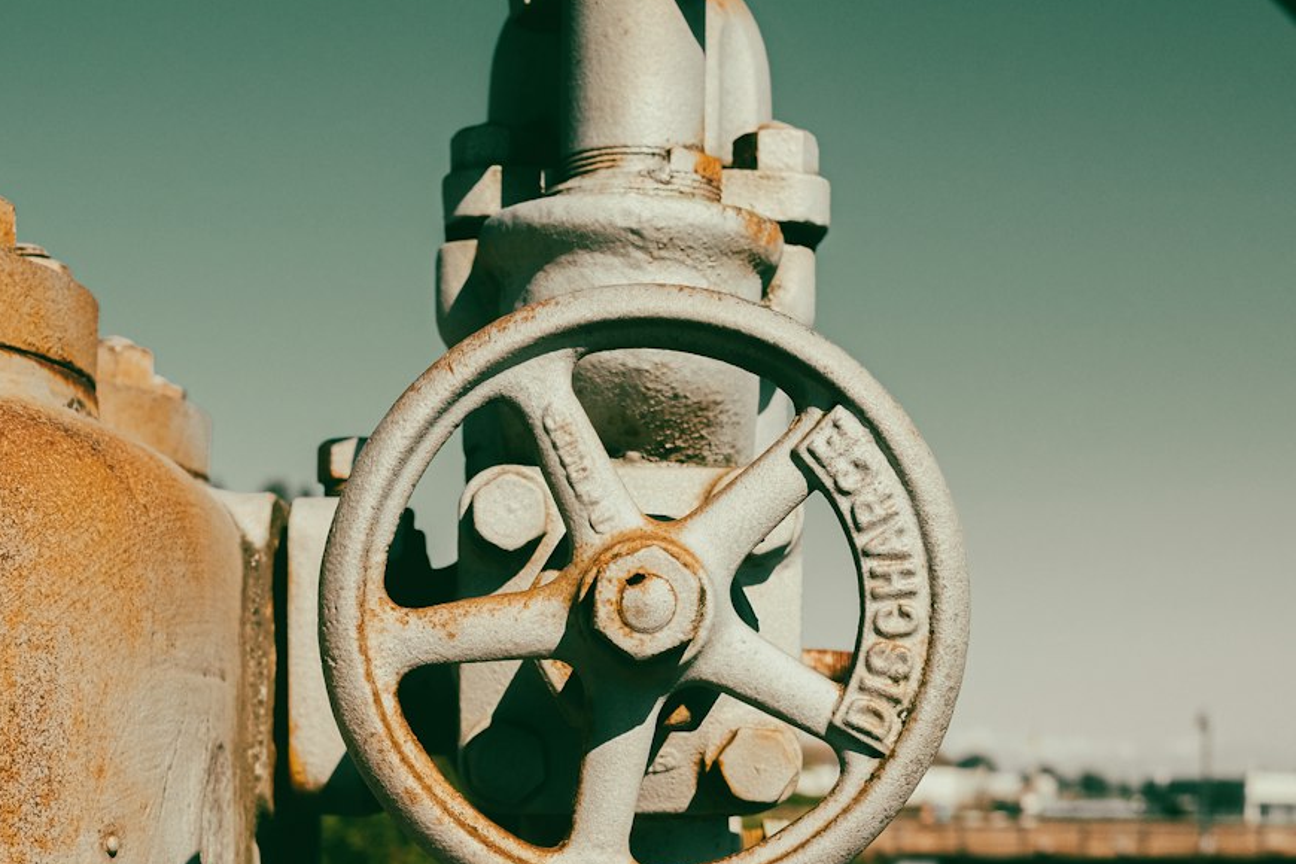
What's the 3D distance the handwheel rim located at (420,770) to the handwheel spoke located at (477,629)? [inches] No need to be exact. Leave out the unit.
2

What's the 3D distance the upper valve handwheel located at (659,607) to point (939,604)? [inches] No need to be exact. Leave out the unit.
4

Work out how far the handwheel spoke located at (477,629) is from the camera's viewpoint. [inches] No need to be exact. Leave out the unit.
42

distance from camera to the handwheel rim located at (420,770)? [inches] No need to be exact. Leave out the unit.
42

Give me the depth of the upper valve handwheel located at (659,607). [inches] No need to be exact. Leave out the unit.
41

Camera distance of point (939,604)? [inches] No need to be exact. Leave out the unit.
42

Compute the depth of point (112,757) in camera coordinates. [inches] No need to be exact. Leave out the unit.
42

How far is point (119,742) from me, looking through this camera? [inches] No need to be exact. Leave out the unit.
43

